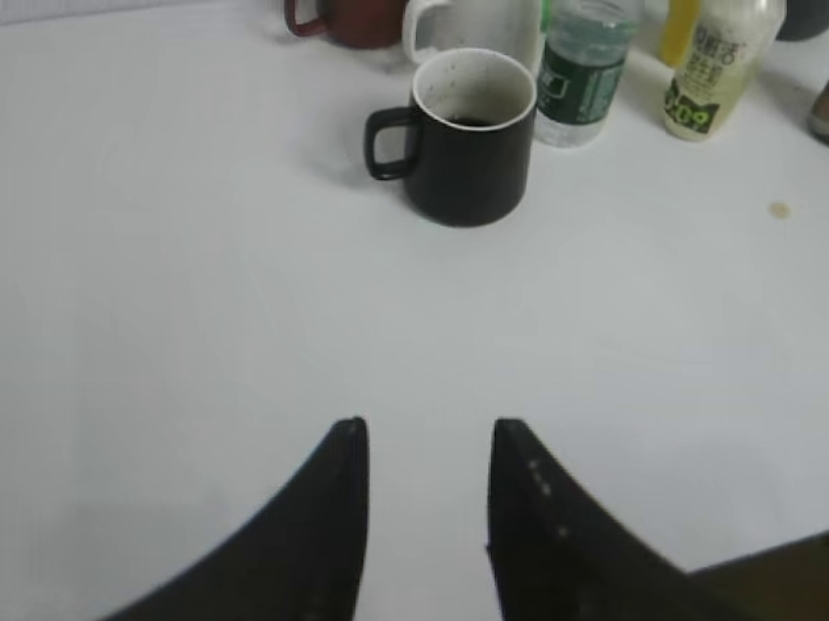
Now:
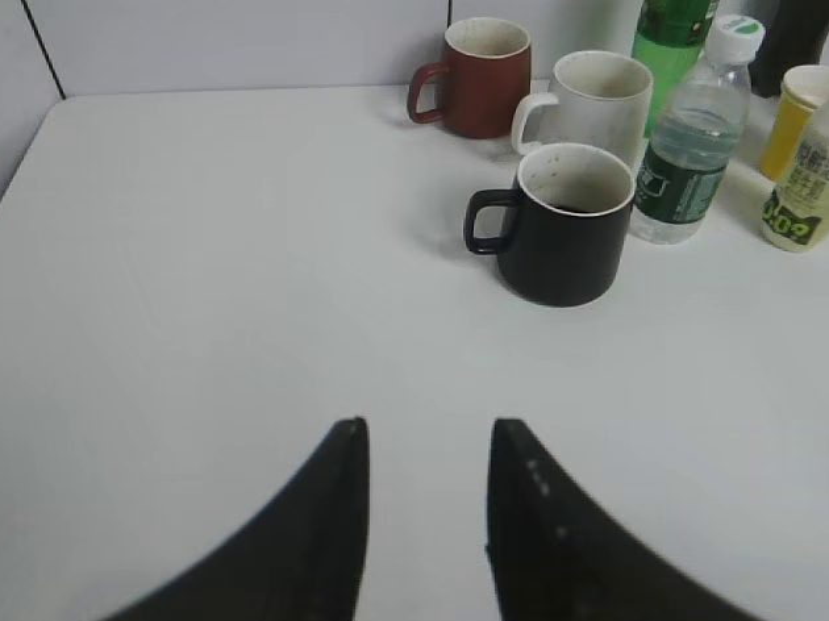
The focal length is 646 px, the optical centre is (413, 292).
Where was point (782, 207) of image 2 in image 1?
[682, 96]
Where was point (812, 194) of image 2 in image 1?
[710, 80]
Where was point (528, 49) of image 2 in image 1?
out of view
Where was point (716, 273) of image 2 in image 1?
[623, 171]
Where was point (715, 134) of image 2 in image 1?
[611, 26]
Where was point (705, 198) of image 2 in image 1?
[607, 94]
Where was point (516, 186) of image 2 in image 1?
[413, 103]
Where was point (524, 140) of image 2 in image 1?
[418, 46]
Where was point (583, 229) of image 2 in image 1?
[489, 144]
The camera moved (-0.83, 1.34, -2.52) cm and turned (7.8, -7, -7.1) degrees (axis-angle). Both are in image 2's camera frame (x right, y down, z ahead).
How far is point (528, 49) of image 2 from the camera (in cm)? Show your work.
Same point in image 1: out of view, so can't triangulate
Depth by eye ≈ 57.7 cm
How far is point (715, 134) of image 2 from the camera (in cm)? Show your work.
Same point in image 1: (611, 26)
Lens distortion: small
Corrected for the turn = (611, 26) rotated by (-7.8, 7, 7.1) degrees = (717, 145)
Shift in y = 145 - 134 = 11 px
Pixels from centre = 145 - 292 = -147 px
Depth = (focal length × move down - pixels from centre × move ahead) / shift = (646 × 1.34 - (-147) × (-2.52)) / 11 = (865.64 - 370.44) / 11 = 495.2 / 11 = 45.0 cm
